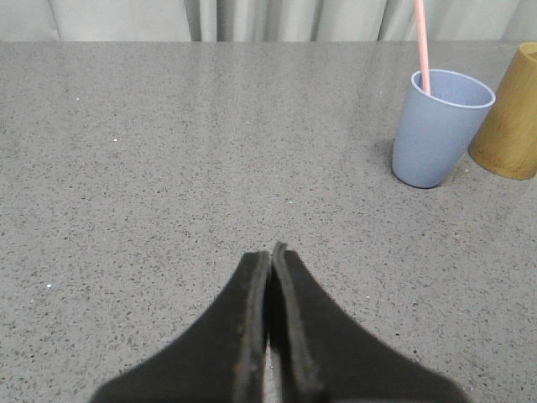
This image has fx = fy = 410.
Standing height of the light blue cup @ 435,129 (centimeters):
10.5
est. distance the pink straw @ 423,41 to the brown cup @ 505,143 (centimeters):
15.5
